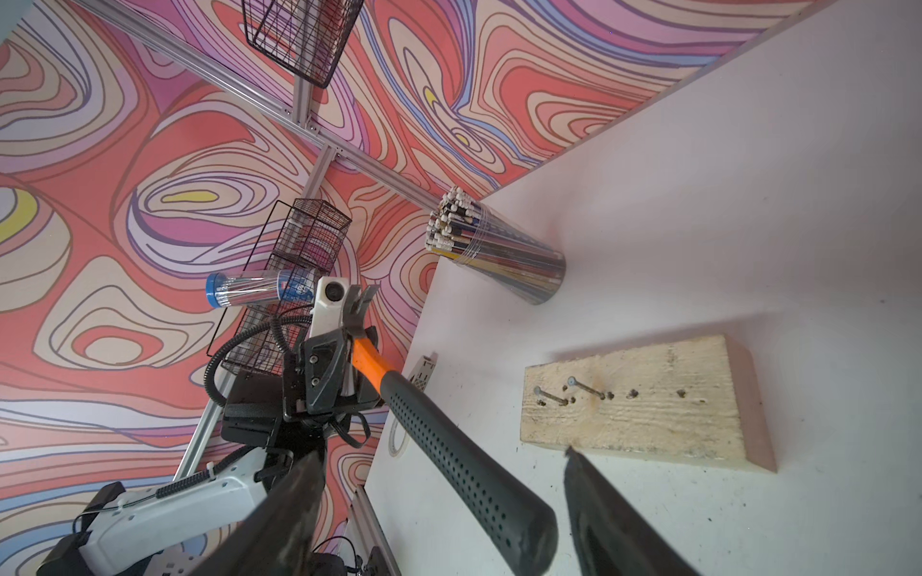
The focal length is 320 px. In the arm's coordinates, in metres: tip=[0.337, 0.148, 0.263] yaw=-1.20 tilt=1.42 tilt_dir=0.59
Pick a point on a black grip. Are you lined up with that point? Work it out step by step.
Black grip: pixel (514, 514)
Where the gripper would land, going straight down: (552, 503)
Error right in the image ≈ -0.012 m
Error up in the image ≈ -0.002 m
Image right, in the arm's axes = (cos(yaw), sin(yaw)) = (cos(-1.20), sin(-1.20)) = (0.362, -0.932)
Image up, in the arm's axes = (-sin(yaw), cos(yaw)) = (0.932, 0.362)
Move = error right * image right + error up * image up = -0.012 * (0.362, -0.932) + (-0.002) * (0.932, 0.362) = (-0.006, 0.010) m
Target = tip + move = (0.337, 0.148) + (-0.006, 0.010) = (0.331, 0.158) m
Distance to move = sqrt((-0.006)^2 + 0.010^2) = 0.012 m
Lined up (within 0.02 m)? 0.012 < 0.02, so yes
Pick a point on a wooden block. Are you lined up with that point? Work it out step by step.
Wooden block: pixel (680, 411)
Where the gripper would land, going straight down: (552, 503)
Error right in the image ≈ -0.001 m
Error up in the image ≈ 0.088 m
Image right, in the arm's axes = (cos(yaw), sin(yaw)) = (cos(-1.20), sin(-1.20)) = (0.362, -0.932)
Image up, in the arm's axes = (-sin(yaw), cos(yaw)) = (0.932, 0.362)
Move = error right * image right + error up * image up = -0.001 * (0.362, -0.932) + 0.088 * (0.932, 0.362) = (0.082, 0.033) m
Target = tip + move = (0.337, 0.148) + (0.082, 0.033) = (0.419, 0.181) m
Distance to move = sqrt(0.082^2 + 0.033^2) = 0.088 m
Lined up (within 0.02 m)? 0.088 >= 0.02, so no
